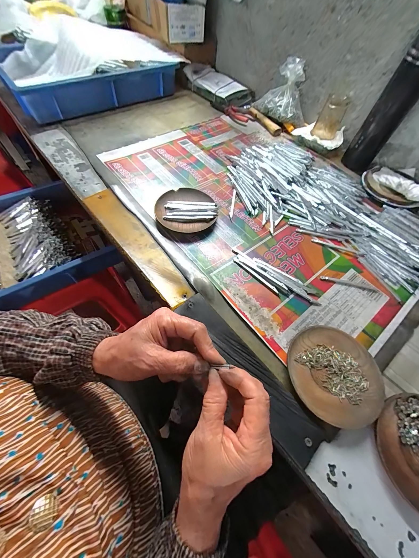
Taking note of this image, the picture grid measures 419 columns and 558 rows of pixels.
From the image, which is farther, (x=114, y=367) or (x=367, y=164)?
(x=367, y=164)

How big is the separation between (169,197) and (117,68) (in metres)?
0.41

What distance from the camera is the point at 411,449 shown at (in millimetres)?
246

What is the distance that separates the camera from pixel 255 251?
37.6 cm

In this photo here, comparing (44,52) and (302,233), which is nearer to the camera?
(302,233)

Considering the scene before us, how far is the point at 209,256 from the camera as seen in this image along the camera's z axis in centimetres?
36.2

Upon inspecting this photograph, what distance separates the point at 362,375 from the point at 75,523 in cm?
33.2

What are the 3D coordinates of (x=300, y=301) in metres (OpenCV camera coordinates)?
(0.142, 0.035, 0.335)

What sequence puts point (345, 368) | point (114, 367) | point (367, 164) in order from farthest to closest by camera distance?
point (367, 164), point (345, 368), point (114, 367)

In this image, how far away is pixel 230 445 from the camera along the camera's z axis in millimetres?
170

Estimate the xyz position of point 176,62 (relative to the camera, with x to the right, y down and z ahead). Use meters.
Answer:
(-0.092, -0.601, 0.591)

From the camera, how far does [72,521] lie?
0.17 metres

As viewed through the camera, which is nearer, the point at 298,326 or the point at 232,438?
the point at 232,438

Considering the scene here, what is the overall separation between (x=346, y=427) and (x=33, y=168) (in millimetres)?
1980

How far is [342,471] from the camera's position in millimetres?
235

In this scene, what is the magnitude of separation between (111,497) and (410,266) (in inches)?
20.88

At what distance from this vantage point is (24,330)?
0.801 feet

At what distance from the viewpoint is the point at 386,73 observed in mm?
448

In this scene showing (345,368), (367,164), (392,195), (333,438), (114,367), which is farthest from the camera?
(367,164)

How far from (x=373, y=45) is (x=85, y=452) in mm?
826

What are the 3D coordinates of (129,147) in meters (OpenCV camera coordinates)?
(-0.193, -0.317, 0.508)

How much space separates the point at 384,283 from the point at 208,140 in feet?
1.64

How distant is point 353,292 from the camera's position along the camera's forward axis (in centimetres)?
35.3
